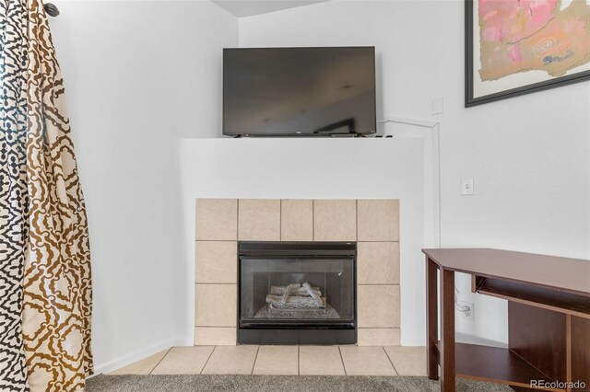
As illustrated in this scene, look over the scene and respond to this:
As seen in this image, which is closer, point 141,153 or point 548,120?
point 548,120

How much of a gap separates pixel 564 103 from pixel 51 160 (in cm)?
248

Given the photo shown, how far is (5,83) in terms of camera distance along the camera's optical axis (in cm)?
132

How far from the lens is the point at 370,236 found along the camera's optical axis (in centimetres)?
206

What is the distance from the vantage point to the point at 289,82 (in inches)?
88.8

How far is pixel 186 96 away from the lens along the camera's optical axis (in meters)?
2.21

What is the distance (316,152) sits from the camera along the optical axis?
207 centimetres

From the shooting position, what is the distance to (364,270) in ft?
6.75

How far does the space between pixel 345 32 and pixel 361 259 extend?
1697 mm

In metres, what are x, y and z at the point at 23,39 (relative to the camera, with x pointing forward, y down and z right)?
(1.38, -0.69, -1.19)

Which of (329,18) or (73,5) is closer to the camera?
(73,5)

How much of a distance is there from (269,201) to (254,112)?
0.68 metres

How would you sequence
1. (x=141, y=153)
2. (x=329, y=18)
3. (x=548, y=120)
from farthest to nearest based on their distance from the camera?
1. (x=329, y=18)
2. (x=141, y=153)
3. (x=548, y=120)

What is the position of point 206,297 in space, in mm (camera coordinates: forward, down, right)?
(2078, 671, -580)

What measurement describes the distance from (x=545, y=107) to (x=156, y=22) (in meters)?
2.31

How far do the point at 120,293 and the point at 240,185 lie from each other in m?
0.94

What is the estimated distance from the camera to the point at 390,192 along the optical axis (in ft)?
6.78

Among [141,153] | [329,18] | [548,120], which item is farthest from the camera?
[329,18]

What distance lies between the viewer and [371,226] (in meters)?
2.06

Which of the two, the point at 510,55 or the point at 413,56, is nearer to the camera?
the point at 510,55

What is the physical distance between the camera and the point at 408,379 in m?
1.65

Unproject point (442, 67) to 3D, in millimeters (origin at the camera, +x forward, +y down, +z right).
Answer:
(2070, -844, 965)

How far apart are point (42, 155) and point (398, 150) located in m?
1.92
